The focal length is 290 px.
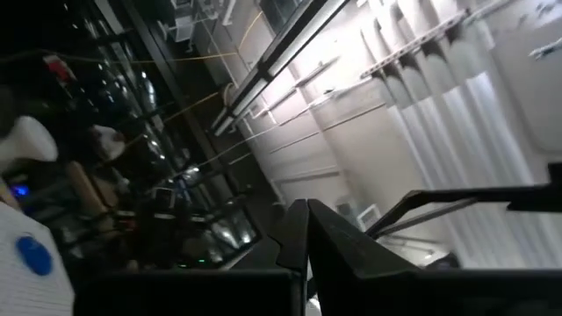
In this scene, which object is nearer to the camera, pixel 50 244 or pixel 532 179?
pixel 50 244

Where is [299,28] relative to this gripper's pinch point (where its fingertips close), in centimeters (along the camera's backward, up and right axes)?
(-145.3, 74.8, 8.4)

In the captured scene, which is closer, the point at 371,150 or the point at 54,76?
the point at 371,150

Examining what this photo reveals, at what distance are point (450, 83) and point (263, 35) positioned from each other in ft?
6.029

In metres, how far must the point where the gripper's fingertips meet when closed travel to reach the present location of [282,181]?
4.331

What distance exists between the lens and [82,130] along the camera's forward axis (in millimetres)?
3560

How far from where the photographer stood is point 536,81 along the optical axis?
1.489 meters

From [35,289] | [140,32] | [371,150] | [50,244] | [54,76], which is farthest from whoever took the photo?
[140,32]

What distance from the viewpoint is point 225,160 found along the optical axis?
429.6 centimetres

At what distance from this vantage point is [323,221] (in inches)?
3.32

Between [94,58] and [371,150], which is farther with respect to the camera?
[94,58]

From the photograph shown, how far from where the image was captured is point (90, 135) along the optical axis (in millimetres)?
3589

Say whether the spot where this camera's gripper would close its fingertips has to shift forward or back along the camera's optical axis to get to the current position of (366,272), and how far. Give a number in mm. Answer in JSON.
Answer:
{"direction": "back", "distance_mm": 53}

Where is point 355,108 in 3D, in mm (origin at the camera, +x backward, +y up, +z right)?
(-2675, 492, 680)

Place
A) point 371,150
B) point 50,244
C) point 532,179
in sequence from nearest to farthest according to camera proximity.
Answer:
point 50,244
point 532,179
point 371,150

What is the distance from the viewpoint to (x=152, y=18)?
13.005 ft

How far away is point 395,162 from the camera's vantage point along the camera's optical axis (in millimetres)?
2612

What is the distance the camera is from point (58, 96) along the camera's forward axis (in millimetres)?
3488

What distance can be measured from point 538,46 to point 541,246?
49.40 inches

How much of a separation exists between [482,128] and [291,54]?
1.264 m

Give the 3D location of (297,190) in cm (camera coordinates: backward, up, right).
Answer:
(-417.5, -42.8, 21.0)

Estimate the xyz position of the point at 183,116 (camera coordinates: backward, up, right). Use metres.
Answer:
(-4.086, 0.640, -1.422)

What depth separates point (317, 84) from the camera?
2.885 m

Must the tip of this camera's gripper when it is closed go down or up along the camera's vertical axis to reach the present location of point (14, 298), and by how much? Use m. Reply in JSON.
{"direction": "down", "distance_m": 0.111}

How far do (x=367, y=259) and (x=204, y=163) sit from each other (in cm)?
425.8

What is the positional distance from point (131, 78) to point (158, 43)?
0.639 meters

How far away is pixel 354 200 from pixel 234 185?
1867 mm
